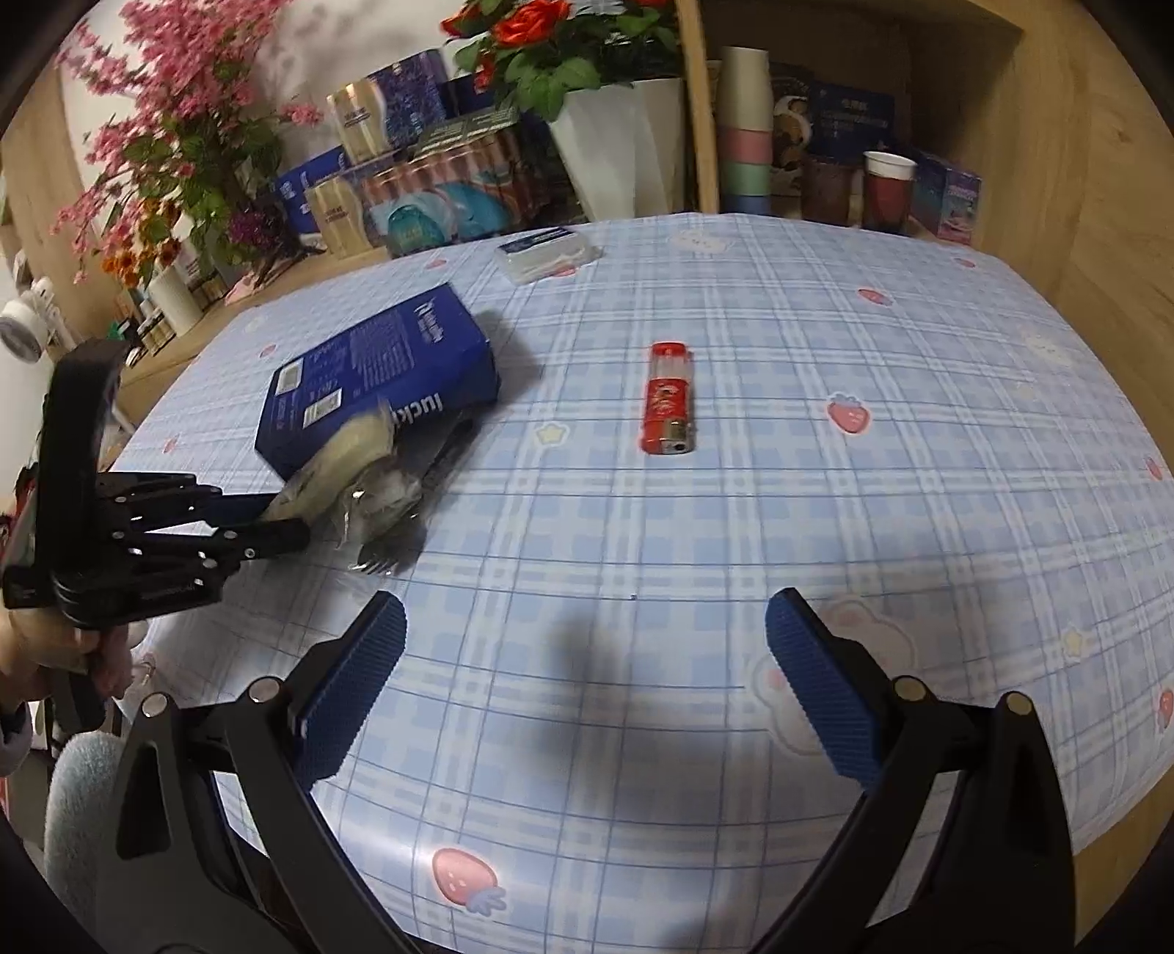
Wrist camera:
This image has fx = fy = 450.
camera depth of the box seen at [422, 356]: 23.7 cm
the lighter seen at [666, 432] width (real): 2.4 cm
distance between the box seen at [422, 356] and the lighter seen at [666, 432]: 14.1 cm
